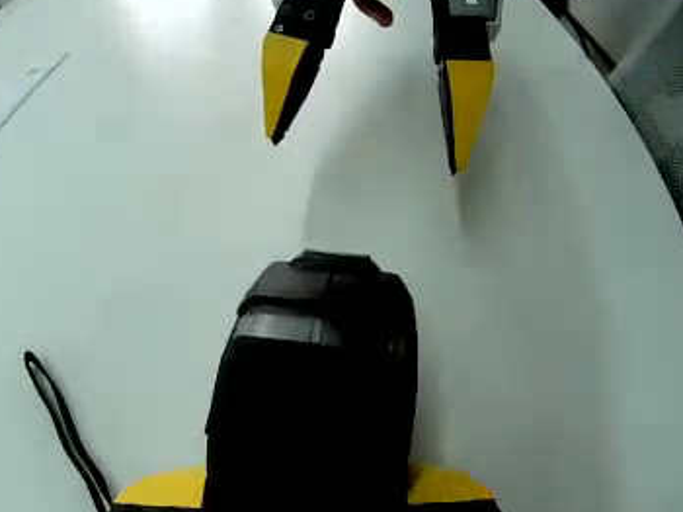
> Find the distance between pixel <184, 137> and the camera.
Approximately 26.0 cm.
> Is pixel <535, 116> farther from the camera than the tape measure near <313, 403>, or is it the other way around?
Pixel <535, 116>.
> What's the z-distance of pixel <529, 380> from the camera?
Approximately 16.4 cm.
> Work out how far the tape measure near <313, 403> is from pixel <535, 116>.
Approximately 27.6 cm.
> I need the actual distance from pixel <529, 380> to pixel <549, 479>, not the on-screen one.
Approximately 4.6 cm.
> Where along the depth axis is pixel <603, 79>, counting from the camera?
Approximately 33.8 cm.
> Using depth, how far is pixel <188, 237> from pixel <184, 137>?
Approximately 8.9 cm.
